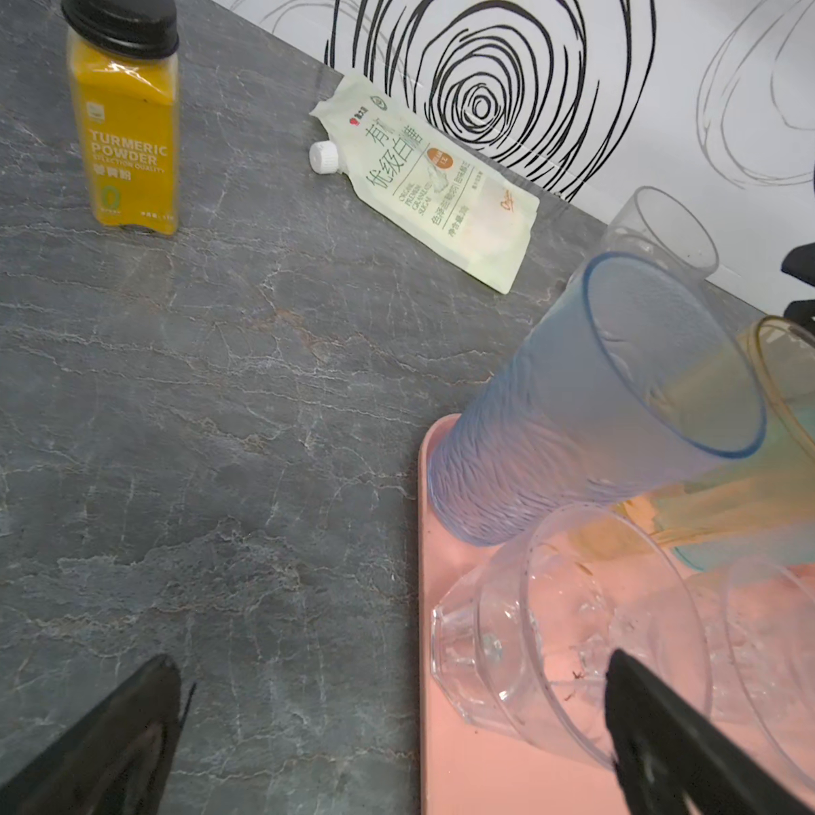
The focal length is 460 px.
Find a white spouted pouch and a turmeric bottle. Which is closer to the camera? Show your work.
White spouted pouch: at (432, 188), depth ≈ 38.0 cm
Turmeric bottle: at (124, 80), depth ≈ 19.7 cm
Comparison: 19.7 < 38.0
Closer to the camera: turmeric bottle
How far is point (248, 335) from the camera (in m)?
0.26
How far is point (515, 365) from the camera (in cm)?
19.0
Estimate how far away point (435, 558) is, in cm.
24.4
